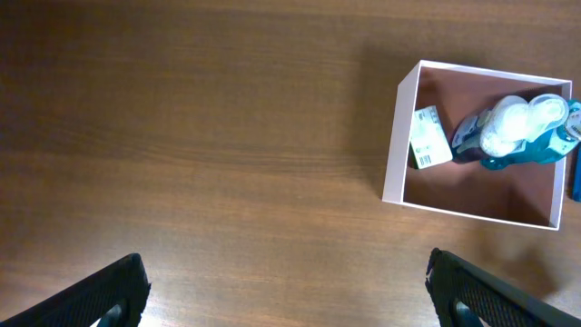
- Pick the farther one: the spot at (200, 239) or the spot at (469, 141).
= spot at (200, 239)
- What's the spatial distance between the spot at (469, 141) and the spot at (403, 303), in centimetres? A rough figure will do.
= 26
- Along the viewing direction, how far away is the spot at (157, 237), in centimetres? A rough figure will do.
= 47
- Not the pixel distance, the real one: how far is the spot at (73, 85) from the spot at (157, 237), in centimetres? A rough figure will do.
= 30
- What's the range from the camera to the spot at (307, 251), in centimetres? A rough figure will do.
= 46
- What's the depth to the spot at (392, 105), in centimetres? A rough figure will do.
= 47
- How far away does the spot at (73, 85) sit from the point where this was shot, in centimetres? A rough figure will do.
= 51
